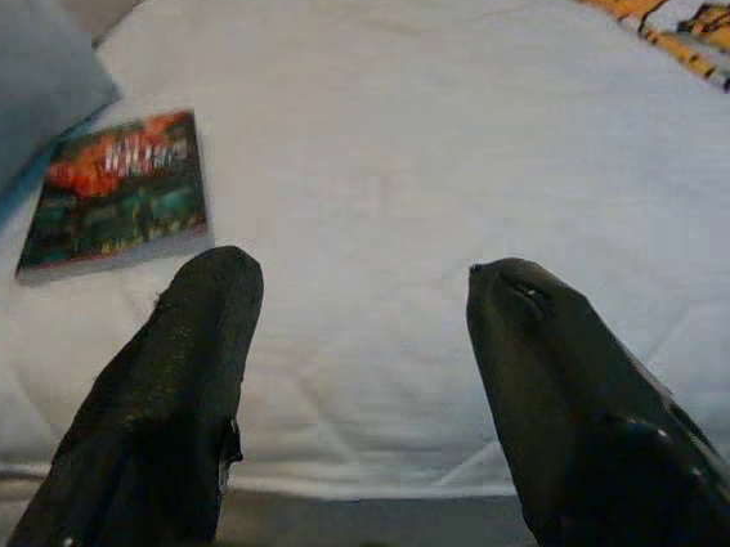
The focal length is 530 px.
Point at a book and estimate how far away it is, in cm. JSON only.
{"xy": [112, 191], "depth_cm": 44.9}
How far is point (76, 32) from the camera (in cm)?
56.3
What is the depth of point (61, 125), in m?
0.52
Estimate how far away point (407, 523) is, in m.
0.36
